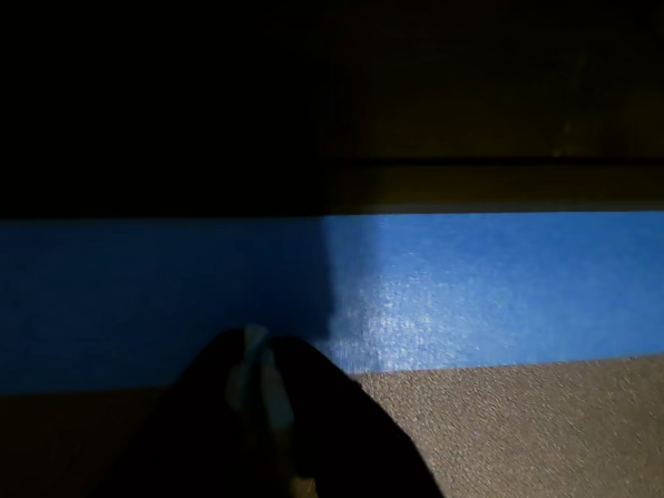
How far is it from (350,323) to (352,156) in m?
0.05

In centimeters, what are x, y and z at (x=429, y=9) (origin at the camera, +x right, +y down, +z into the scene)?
(2.6, -6.5, 11.2)

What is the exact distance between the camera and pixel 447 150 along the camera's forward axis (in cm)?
12.2

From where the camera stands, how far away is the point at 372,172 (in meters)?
0.12

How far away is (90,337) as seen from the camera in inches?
4.19

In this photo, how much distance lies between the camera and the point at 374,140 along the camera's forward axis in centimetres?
11.7

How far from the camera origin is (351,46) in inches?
4.35

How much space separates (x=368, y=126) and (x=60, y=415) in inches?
4.99

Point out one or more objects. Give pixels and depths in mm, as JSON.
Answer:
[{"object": "blue tape strip", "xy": [469, 290], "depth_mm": 128}]

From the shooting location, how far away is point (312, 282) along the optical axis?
0.385 ft

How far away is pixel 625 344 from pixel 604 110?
0.254 feet

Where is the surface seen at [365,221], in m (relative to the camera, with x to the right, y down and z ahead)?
(0.010, -0.008, 0.119)

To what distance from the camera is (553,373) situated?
13.7cm

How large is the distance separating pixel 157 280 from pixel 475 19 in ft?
0.38

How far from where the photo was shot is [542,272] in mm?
131
